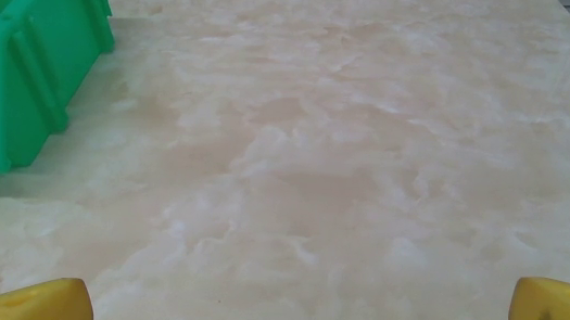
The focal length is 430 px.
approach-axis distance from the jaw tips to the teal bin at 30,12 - 16.5 cm.
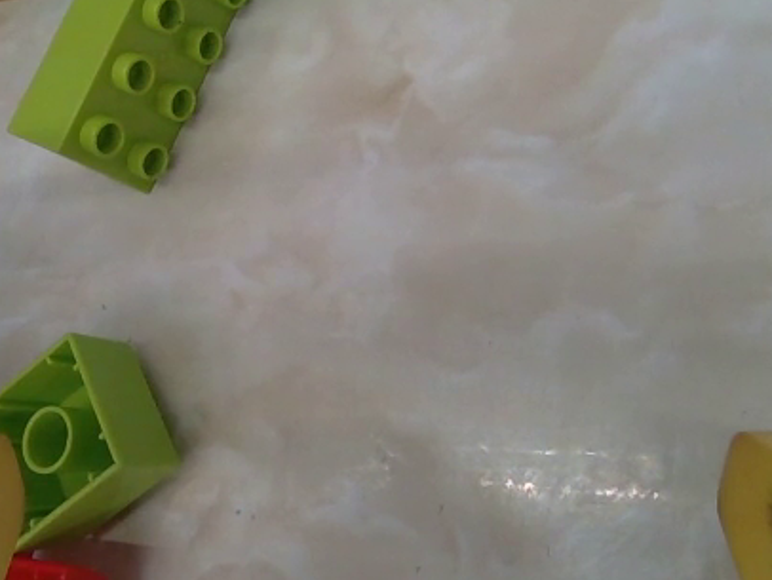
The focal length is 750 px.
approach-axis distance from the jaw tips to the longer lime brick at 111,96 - 9.4 cm.
